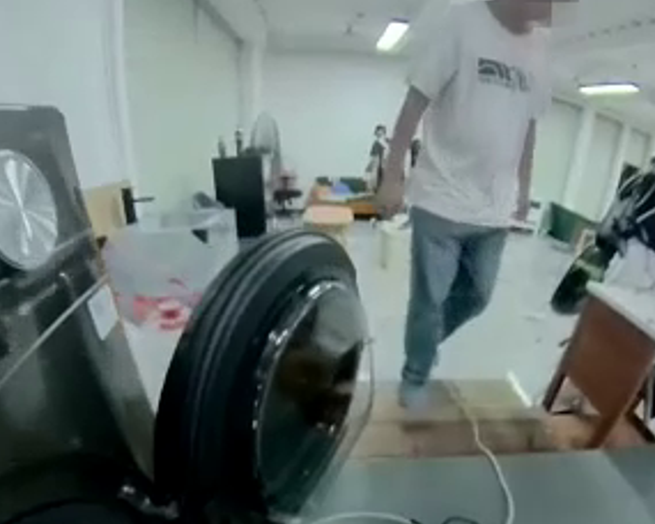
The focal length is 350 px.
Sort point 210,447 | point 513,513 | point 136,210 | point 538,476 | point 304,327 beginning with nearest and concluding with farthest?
point 210,447
point 304,327
point 513,513
point 538,476
point 136,210

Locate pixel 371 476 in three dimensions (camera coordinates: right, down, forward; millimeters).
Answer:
(120, 570, 804)

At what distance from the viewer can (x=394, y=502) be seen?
2.367ft

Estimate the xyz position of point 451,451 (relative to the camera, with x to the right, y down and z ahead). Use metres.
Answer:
(0.425, 0.611, 0.995)

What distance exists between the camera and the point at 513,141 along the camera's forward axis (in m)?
1.17

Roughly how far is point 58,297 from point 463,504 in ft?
3.10

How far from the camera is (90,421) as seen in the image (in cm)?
20.6

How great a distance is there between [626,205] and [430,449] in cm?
129.8

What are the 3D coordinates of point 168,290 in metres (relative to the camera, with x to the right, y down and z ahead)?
(-0.649, 0.091, 1.385)

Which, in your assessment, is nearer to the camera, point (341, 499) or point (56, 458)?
point (56, 458)

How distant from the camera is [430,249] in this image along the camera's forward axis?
127.8 centimetres

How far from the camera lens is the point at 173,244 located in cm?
141.7

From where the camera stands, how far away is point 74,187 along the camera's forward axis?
23.8cm

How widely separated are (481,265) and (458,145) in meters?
0.46

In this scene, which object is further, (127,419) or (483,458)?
(483,458)

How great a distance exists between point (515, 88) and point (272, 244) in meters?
1.14

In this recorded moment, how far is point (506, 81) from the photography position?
3.589 ft

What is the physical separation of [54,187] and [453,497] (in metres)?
0.99

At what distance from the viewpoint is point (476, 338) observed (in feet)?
7.05

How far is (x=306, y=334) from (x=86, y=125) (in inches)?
62.25

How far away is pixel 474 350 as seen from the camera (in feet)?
6.57

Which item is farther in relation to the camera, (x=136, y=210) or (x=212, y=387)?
(x=136, y=210)

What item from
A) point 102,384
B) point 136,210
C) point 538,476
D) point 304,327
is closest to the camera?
point 102,384
